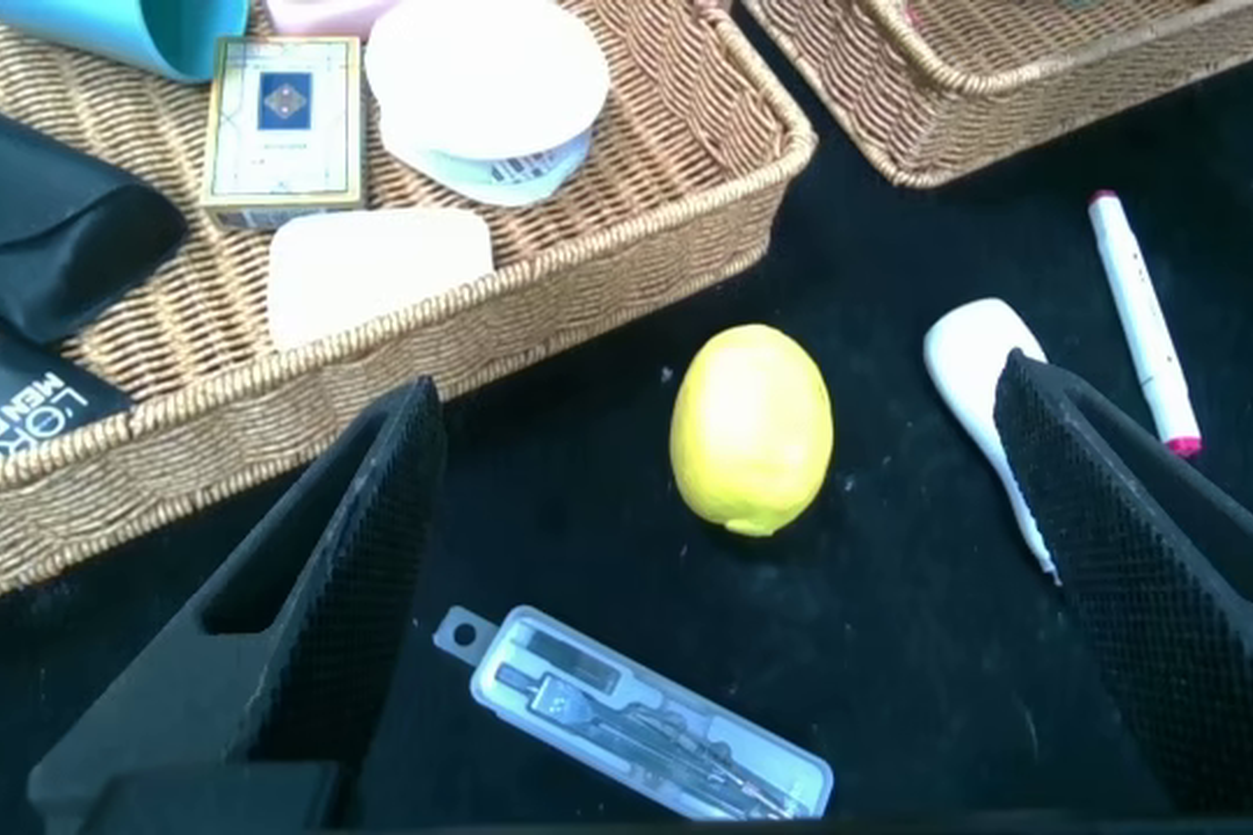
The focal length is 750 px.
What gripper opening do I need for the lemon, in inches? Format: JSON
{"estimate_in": 2.3}

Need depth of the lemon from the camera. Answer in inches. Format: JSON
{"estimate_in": 10.4}

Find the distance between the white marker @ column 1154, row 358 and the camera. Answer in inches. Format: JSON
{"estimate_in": 14.2}

